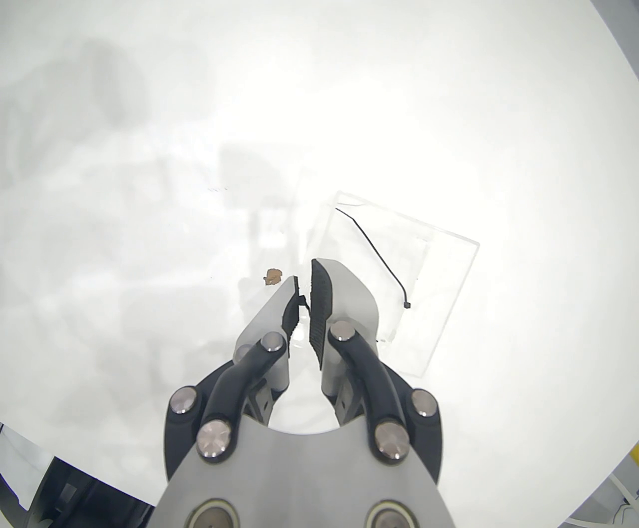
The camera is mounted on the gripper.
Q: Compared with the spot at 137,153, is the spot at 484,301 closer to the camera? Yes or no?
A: No
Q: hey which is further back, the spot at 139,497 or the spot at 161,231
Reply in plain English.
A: That would be the spot at 139,497.
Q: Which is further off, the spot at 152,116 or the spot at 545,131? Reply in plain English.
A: The spot at 545,131 is more distant.
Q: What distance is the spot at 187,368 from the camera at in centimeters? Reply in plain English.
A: Its depth is about 18.4 cm.
